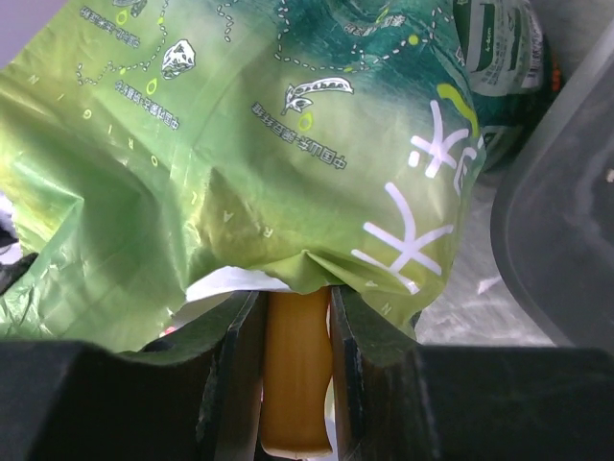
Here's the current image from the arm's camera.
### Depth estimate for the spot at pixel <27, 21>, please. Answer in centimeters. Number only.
43.6

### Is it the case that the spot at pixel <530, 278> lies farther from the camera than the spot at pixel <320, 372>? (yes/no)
Yes

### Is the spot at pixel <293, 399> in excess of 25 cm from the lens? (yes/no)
No

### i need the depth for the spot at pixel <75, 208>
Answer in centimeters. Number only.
12.5

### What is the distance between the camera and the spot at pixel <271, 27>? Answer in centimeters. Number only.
11.7

